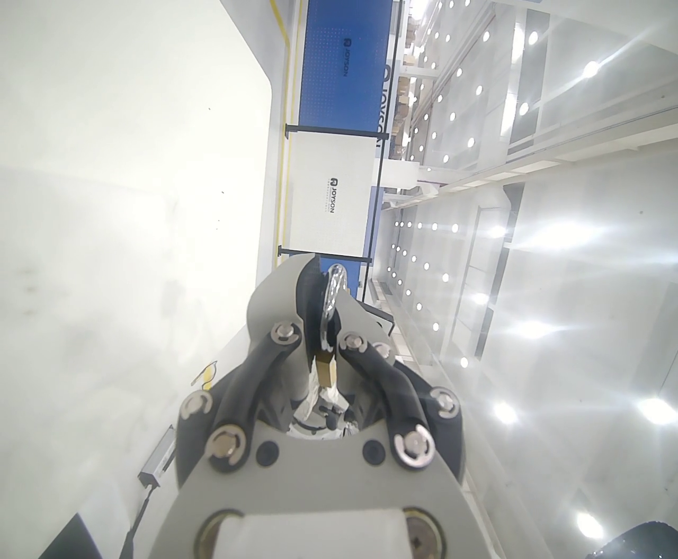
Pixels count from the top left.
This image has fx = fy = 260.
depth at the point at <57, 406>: 20 cm.
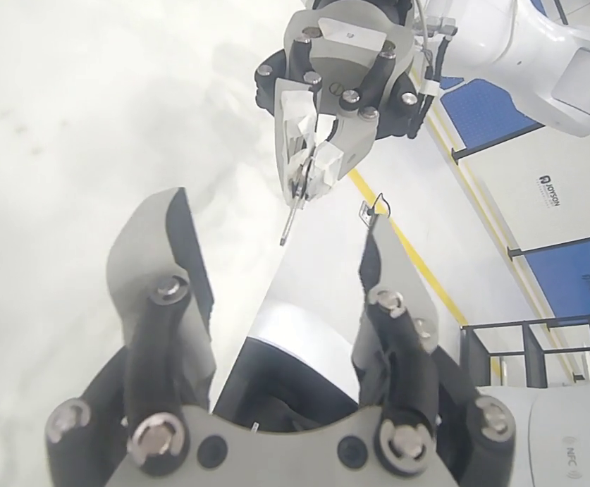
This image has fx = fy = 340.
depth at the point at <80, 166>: 24 cm.
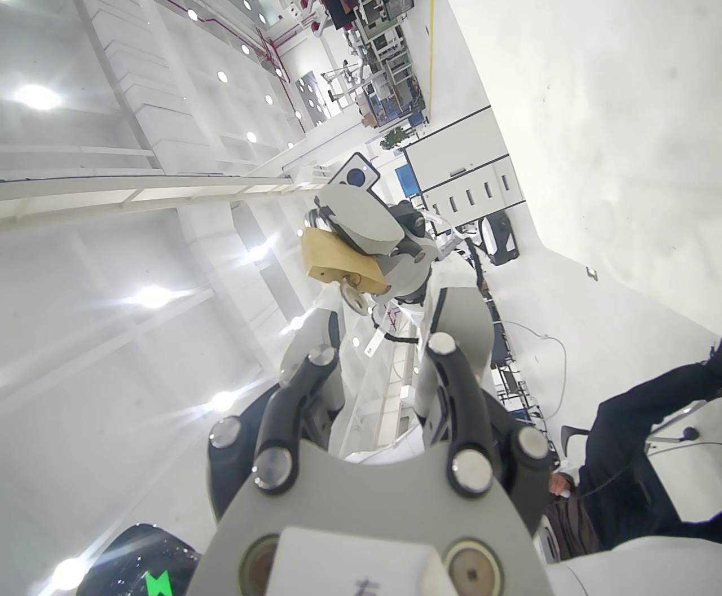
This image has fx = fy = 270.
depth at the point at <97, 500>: 208 cm.
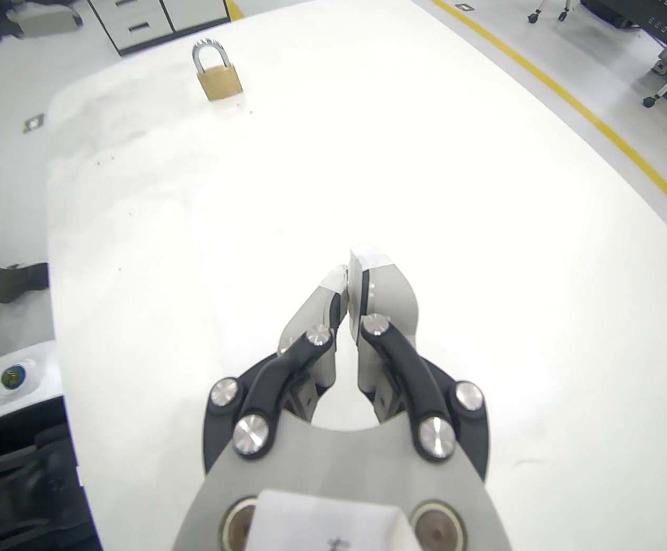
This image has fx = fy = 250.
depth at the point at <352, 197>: 24 cm.
